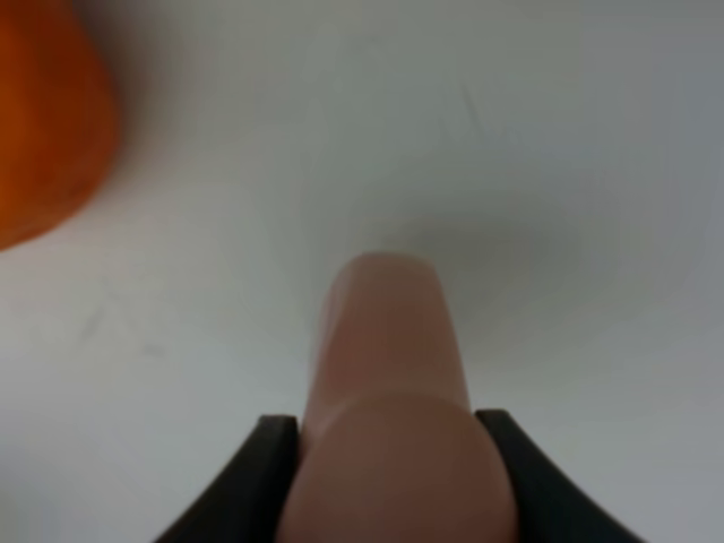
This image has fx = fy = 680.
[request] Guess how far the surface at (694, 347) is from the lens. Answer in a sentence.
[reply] It's 189 mm away.
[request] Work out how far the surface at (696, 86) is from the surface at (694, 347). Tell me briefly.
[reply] Around 69 mm.
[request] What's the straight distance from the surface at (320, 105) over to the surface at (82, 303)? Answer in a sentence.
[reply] They're about 85 mm apart.
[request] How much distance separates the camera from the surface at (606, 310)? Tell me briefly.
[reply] About 187 mm.
